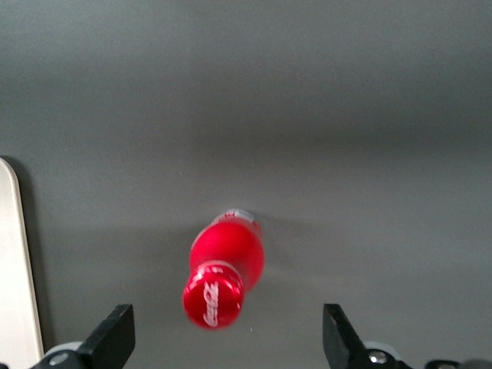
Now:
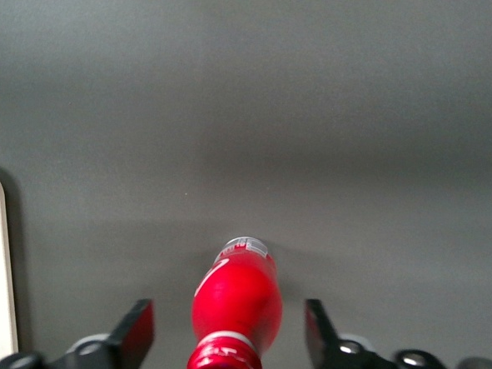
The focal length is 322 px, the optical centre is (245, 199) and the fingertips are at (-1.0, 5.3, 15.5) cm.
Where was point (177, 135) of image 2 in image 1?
[170, 121]
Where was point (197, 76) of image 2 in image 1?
[185, 68]
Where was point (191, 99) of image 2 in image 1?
[181, 89]
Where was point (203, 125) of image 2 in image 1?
[192, 111]
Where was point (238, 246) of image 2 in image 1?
[227, 215]
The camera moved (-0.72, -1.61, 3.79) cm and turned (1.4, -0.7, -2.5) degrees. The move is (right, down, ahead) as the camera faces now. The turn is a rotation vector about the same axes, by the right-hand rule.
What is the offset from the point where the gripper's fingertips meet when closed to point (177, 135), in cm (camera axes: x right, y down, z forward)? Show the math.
Match in image 1: (170, 121)
Lens distortion: small
Without the rotation = (170, 121) rotated by (-1.4, 0.7, 2.5) degrees = (178, 126)
Disparity in y = 126 - 135 = -9 px, too small to triangulate
Depth by eye ≈ 28.5 cm
Right of the camera = (x - centre x) · depth / focal length = (177 - 245) · 28.5 / 322 = -6.0 cm
Down from the camera = (y - centre y) · depth / focal length = (135 - 199) · 28.5 / 322 = -5.7 cm
Offset = (right, down, depth) - fingertips = (-6.0, -5.7, 28.5) - (-1.0, 5.3, 15.5) = (-5.0, -11.0, 13.0) cm
Between the fingers? no
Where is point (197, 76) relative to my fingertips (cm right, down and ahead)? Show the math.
Match in image 1: (185, 68)
Lens distortion: small
Without the rotation = (185, 68) rotated by (-1.4, 0.7, 2.5) degrees = (195, 75)
Disparity in x = 195 - 197 = -2 px, too small to triangulate
Depth by eye ≈ 28.3 cm
Right of the camera = (x - centre x) · depth / focal length = (197 - 245) · 28.3 / 322 = -4.2 cm
Down from the camera = (y - centre y) · depth / focal length = (76 - 199) · 28.3 / 322 = -10.8 cm
Offset = (right, down, depth) - fingertips = (-4.2, -10.8, 28.3) - (-1.0, 5.3, 15.5) = (-3.2, -16.1, 12.8) cm
Between the fingers? no
